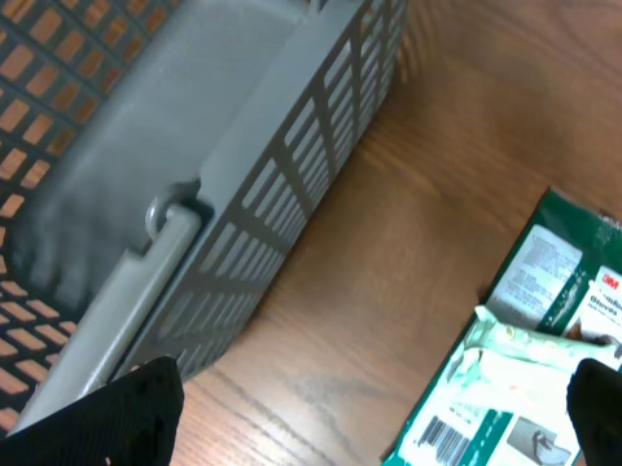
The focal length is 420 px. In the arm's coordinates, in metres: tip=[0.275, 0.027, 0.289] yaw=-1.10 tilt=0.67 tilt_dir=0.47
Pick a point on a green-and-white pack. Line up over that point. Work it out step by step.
Green-and-white pack: pixel (585, 280)
Spot straight below the gripper: (369, 340)
Error right in the image ≈ 0.195 m
Error up in the image ≈ 0.055 m
Image right, in the arm's axes = (cos(yaw), sin(yaw)) = (cos(-1.10), sin(-1.10)) = (0.454, -0.891)
Image up, in the arm's axes = (-sin(yaw), cos(yaw)) = (0.891, 0.454)
Move = error right × image right + error up × image up = 0.195 × (0.454, -0.891) + 0.055 × (0.891, 0.454) = (0.138, -0.149) m
Goal = tip + move = (0.275, 0.027) + (0.138, -0.149) = (0.413, -0.122) m
Length of the move = √(0.138² + (-0.149)²) = 0.203 m
Already lined up (within 0.02 m)? 0.203 ≥ 0.02, so no
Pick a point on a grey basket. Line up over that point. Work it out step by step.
Grey basket: pixel (266, 122)
Spot straight below the gripper: (369, 340)
Error right in the image ≈ -0.035 m
Error up in the image ≈ 0.079 m
Image right, in the arm's axes = (cos(yaw), sin(yaw)) = (cos(-1.10), sin(-1.10)) = (0.454, -0.891)
Image up, in the arm's axes = (-sin(yaw), cos(yaw)) = (0.891, 0.454)
Move = error right × image right + error up × image up = -0.035 × (0.454, -0.891) + 0.079 × (0.891, 0.454) = (0.054, 0.067) m
Goal = tip + move = (0.275, 0.027) + (0.054, 0.067) = (0.329, 0.094) m
Length of the move = √(0.054² + 0.067²) = 0.086 m
Already lined up (within 0.02 m)? 0.086 ≥ 0.02, so no
